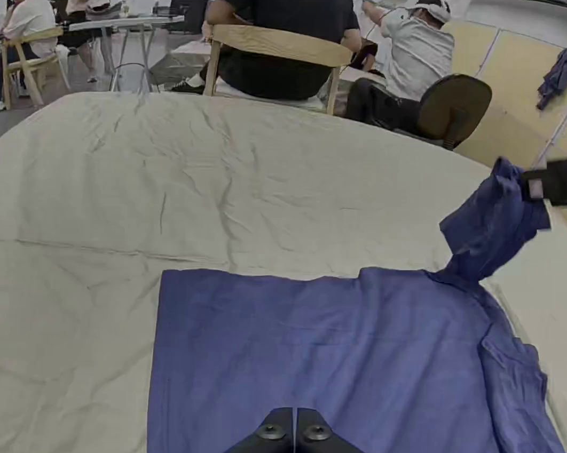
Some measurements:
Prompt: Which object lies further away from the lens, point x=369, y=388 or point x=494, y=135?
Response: Point x=494, y=135

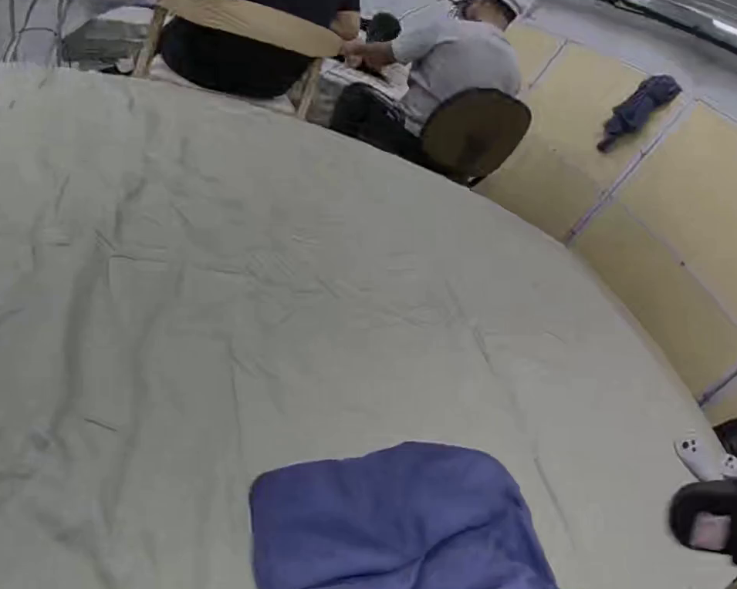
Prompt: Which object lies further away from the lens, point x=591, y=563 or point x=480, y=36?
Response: Point x=480, y=36

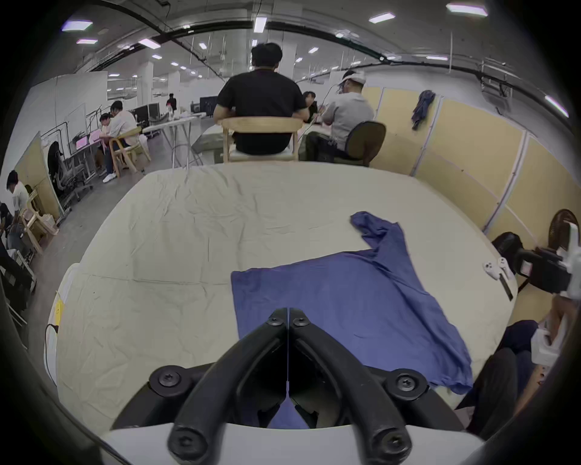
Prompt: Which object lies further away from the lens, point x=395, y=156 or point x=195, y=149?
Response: Point x=395, y=156

